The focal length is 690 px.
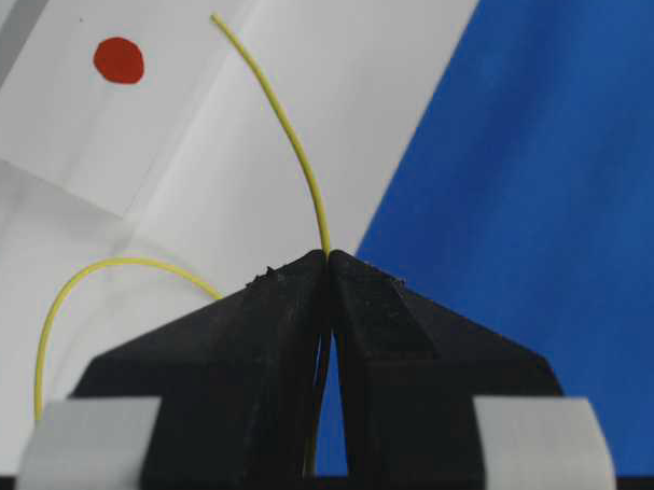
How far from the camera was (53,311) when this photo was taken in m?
0.22

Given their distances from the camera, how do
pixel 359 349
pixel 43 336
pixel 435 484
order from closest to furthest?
pixel 435 484
pixel 359 349
pixel 43 336

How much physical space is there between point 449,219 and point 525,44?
86mm

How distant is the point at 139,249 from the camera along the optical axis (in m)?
0.25

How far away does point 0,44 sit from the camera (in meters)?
0.23

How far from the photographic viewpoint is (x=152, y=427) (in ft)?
0.22

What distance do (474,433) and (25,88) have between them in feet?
0.69

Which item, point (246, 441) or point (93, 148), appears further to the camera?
point (93, 148)

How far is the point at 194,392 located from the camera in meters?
0.07

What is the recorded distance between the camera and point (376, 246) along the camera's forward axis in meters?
0.28

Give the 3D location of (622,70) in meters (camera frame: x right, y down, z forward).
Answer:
(0.138, -0.082, 0.321)

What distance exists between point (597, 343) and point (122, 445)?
296mm

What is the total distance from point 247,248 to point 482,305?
0.356 feet

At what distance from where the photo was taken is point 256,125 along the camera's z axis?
0.871 feet

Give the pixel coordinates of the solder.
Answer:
(298,150)

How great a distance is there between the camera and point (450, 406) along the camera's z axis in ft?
0.23

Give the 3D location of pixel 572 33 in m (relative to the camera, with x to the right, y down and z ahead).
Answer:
(0.111, -0.096, 0.311)

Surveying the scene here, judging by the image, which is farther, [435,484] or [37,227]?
[37,227]
